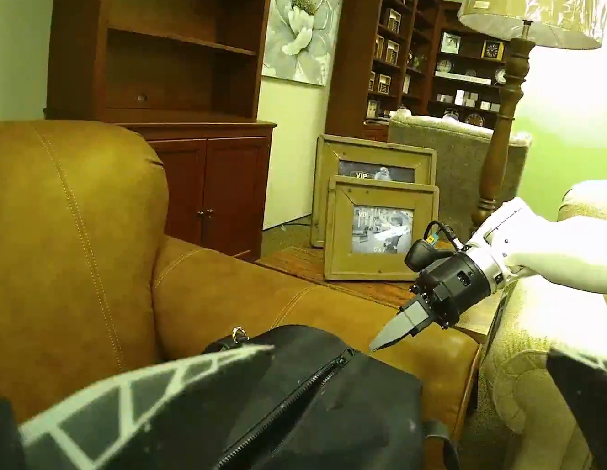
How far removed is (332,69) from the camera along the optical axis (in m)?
3.55

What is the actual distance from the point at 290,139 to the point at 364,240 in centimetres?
236.9

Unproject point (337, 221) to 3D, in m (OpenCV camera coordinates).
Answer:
(0.076, -0.033, 1.092)

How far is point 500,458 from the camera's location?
4.299 ft

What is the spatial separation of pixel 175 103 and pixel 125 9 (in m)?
0.49

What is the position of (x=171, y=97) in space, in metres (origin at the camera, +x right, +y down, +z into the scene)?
(-0.645, -0.656, 2.223)

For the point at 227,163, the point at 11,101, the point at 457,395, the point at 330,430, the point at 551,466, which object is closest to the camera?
the point at 330,430

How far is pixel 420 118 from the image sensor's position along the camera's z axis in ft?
7.49

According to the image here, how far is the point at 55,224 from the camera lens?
75.0 cm

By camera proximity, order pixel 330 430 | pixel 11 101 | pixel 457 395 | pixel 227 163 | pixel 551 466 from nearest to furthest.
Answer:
1. pixel 330 430
2. pixel 457 395
3. pixel 551 466
4. pixel 11 101
5. pixel 227 163

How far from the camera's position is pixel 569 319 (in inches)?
33.88

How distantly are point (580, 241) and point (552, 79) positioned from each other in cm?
460.0

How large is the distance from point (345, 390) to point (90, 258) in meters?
0.53

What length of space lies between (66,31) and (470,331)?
1698 millimetres

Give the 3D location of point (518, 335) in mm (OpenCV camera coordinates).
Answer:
(427, 207, 833)

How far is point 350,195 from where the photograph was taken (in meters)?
1.10

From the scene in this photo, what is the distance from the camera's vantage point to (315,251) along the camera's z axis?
4.177ft

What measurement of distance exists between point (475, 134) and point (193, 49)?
57.55 inches

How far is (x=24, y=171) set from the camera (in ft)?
2.42

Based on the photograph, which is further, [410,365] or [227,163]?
[227,163]

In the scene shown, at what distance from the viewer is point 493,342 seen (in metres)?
0.90

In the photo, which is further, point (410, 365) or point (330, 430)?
point (410, 365)

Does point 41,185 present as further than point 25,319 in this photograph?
Yes
